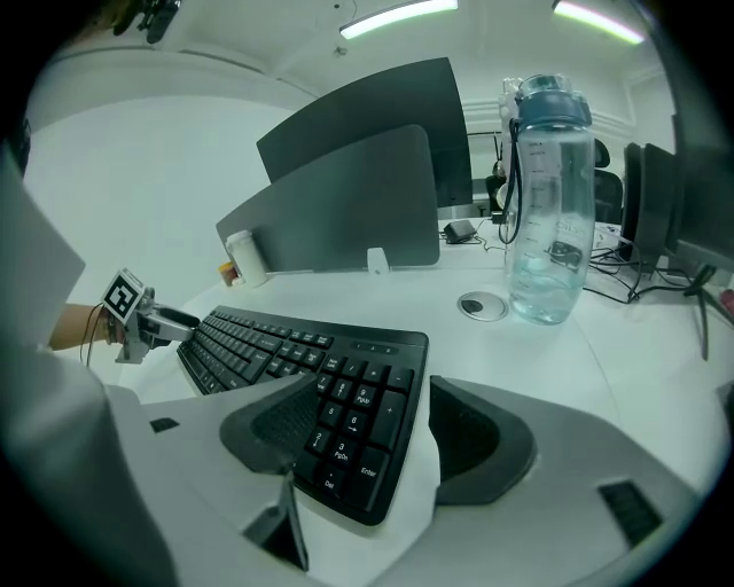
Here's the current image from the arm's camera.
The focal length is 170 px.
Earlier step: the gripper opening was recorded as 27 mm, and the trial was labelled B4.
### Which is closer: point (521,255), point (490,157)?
point (521,255)

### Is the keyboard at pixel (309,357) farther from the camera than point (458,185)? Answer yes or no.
no

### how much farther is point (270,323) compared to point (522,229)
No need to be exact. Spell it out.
seven centimetres

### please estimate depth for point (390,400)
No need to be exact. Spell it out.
ten centimetres

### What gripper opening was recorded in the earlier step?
27 mm

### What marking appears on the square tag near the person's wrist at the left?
A black-and-white fiducial-style pattern

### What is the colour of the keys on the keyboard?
The keys are black.

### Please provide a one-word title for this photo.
Workstation

